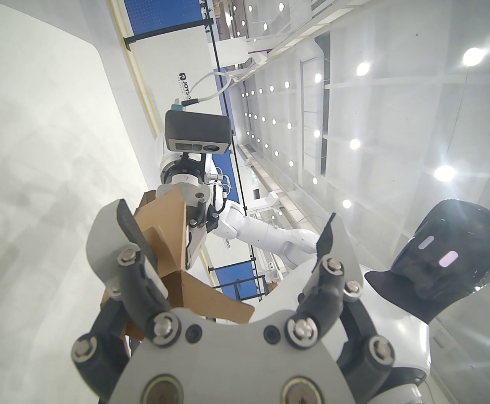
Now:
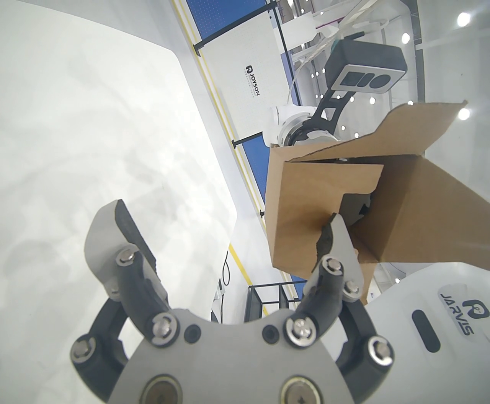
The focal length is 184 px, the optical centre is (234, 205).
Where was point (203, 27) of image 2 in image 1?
[136, 23]
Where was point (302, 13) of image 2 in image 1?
[238, 35]
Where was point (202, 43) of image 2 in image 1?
[134, 38]
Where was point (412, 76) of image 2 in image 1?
[319, 110]
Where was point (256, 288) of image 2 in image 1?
hidden
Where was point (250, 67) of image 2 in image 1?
[183, 74]
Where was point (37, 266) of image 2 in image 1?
out of view
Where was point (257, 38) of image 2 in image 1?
[193, 49]
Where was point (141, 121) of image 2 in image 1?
[43, 120]
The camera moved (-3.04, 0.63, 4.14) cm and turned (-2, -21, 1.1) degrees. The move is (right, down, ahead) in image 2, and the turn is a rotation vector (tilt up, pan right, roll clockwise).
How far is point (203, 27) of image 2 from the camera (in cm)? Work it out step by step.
Same point in image 1: (136, 23)
Lens distortion: too large to triangulate
Depth ≈ 229.9 cm
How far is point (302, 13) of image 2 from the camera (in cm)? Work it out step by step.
Same point in image 1: (238, 35)
Lens distortion: too large to triangulate
Depth ≈ 382.4 cm
